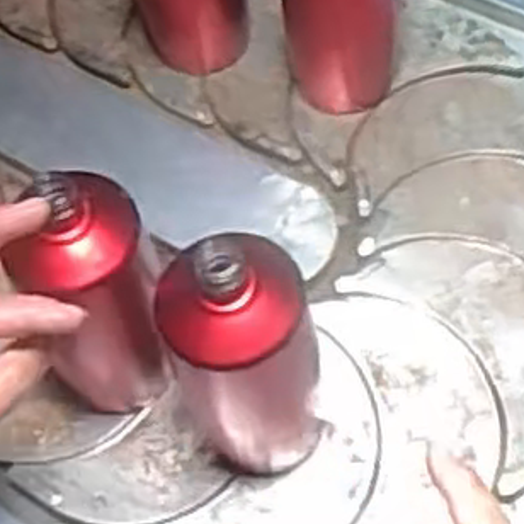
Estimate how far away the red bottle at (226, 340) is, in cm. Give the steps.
Edge pixels: (213, 235), (267, 476)
Actual size ≈ 14.1 cm
Size in the image = sqrt((267 - 213)^2 + (476 - 235)^2) = 247 px
Focal length ≈ 1180 px
Depth = focal length * actual size / size in the image = 1180 * 14.1 / 247 = 67.4 cm
